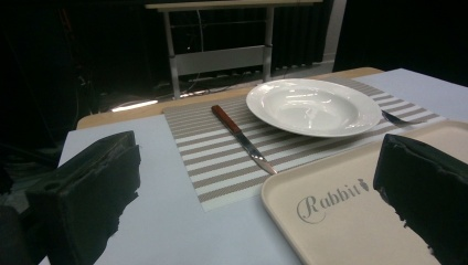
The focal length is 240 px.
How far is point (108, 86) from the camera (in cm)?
181.3
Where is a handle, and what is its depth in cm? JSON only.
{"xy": [219, 112], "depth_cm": 42.3}
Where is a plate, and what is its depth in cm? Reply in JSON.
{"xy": [312, 107], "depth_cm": 44.1}
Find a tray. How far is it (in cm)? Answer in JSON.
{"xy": [341, 229], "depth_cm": 23.0}
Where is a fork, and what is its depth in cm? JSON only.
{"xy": [391, 118], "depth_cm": 41.8}
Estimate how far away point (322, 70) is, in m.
2.62
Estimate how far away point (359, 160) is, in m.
0.32
